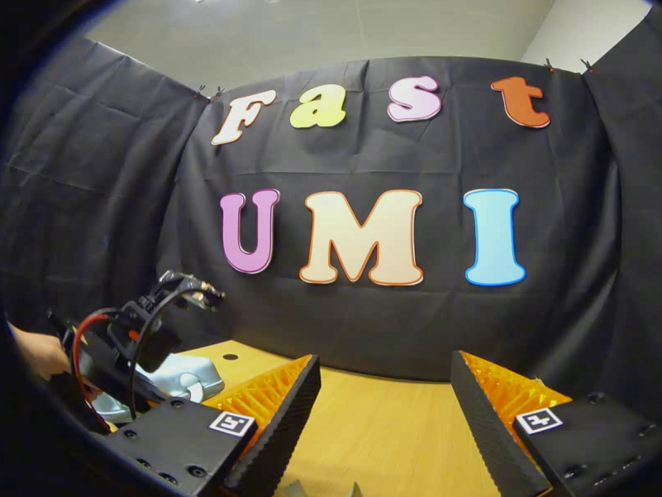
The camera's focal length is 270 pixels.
Tell me how far into the scene pixel (535,288) sits, measured from the camera. In meters, please.
Answer:
0.579 metres
i need the depth for pixel (559,375)
In meters, please.
Answer:
0.524 metres
Please report the distance between the lens and pixel (413,121). In meters, please.
Answer:
0.776 metres
